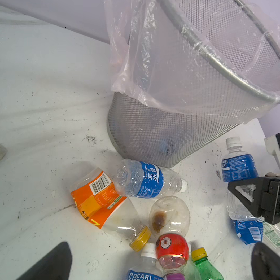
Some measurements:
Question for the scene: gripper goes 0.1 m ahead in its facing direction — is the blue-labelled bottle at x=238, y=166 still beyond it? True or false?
True
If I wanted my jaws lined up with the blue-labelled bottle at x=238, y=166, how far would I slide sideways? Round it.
I'd say 0.15 m to the right.
